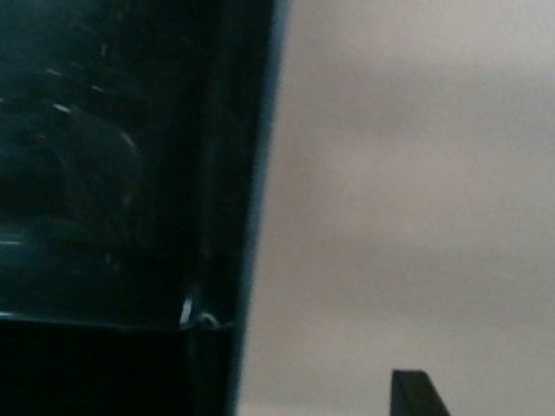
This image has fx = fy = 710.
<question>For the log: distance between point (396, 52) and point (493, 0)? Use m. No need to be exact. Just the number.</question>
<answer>0.04</answer>
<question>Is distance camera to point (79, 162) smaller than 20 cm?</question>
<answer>No.</answer>
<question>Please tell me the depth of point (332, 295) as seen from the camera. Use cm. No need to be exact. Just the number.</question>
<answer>33</answer>
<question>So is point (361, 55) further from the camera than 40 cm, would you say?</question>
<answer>No.</answer>
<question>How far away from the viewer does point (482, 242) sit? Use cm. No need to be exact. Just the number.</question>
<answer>33</answer>
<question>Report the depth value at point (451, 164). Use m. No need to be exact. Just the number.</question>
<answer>0.31</answer>
